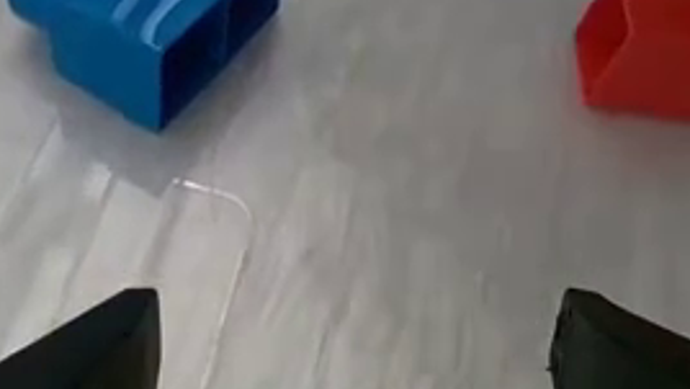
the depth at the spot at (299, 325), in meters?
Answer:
0.197 m
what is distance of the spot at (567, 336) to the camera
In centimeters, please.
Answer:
10.3 cm
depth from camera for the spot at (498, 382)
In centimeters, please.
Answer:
19.9 cm
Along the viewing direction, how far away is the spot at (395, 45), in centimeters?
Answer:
25.8 cm
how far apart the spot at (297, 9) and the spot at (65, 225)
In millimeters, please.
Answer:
104 mm
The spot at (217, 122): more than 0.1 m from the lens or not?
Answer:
Yep
